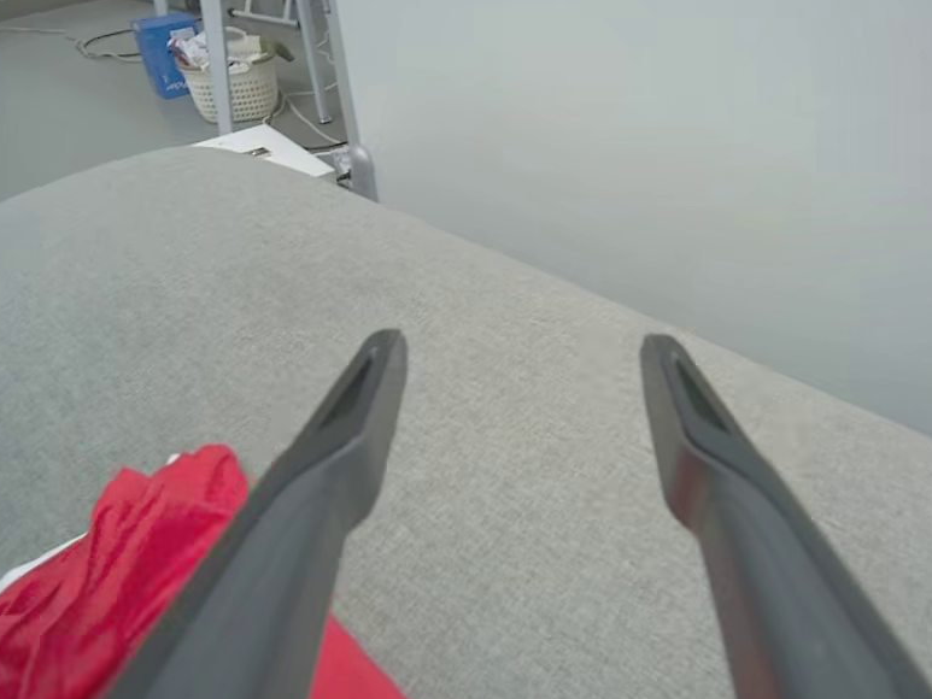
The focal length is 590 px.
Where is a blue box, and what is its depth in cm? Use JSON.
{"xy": [151, 28], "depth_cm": 163.5}
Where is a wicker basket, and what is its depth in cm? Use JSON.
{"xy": [253, 84], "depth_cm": 149.0}
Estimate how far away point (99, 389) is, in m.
0.331
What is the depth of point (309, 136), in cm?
149.8
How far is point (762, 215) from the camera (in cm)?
50.5
